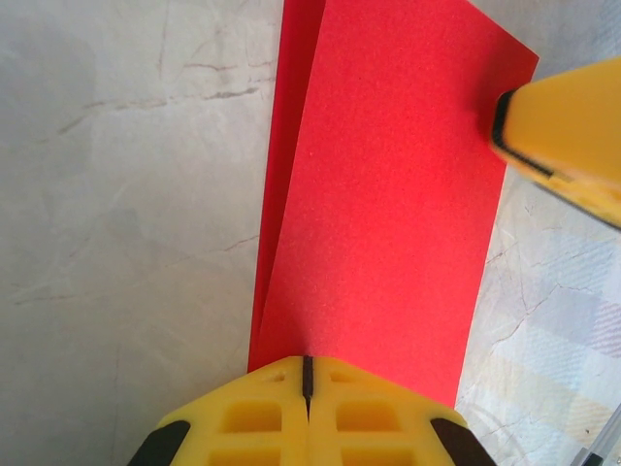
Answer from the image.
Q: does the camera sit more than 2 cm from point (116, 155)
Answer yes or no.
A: Yes.
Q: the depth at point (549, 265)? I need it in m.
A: The depth is 0.189 m.
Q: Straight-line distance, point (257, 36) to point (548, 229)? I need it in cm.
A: I get 16.7 cm.
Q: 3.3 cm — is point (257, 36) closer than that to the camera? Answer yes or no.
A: No.
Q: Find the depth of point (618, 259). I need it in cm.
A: Around 28.1 cm.
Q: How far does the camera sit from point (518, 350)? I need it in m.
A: Its depth is about 0.191 m.
